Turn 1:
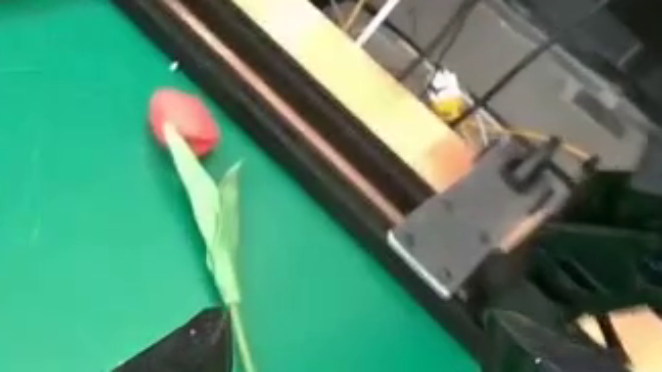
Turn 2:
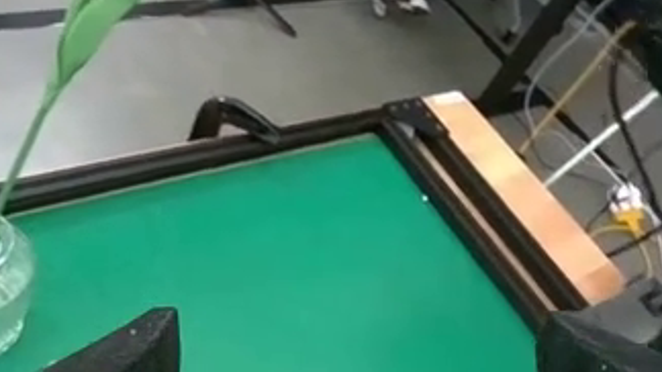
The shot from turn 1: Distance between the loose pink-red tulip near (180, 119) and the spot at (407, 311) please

17.5 cm

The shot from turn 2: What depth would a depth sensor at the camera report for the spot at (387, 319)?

58.5 cm

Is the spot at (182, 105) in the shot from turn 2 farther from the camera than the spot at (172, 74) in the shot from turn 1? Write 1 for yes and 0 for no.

1

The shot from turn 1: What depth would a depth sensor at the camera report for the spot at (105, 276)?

31.5 cm

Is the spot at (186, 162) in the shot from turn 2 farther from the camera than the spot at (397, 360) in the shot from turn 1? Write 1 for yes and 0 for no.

1

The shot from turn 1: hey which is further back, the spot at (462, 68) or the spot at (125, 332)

the spot at (462, 68)

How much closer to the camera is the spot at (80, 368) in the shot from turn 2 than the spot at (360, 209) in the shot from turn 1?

33.4 cm

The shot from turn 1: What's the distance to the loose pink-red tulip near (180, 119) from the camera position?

38.5 cm

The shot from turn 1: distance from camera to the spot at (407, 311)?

39.3 cm

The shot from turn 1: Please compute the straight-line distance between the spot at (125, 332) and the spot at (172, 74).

19.5 cm

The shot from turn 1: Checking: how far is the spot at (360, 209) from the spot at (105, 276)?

16.4 cm

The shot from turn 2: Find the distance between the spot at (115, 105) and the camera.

179.1 cm

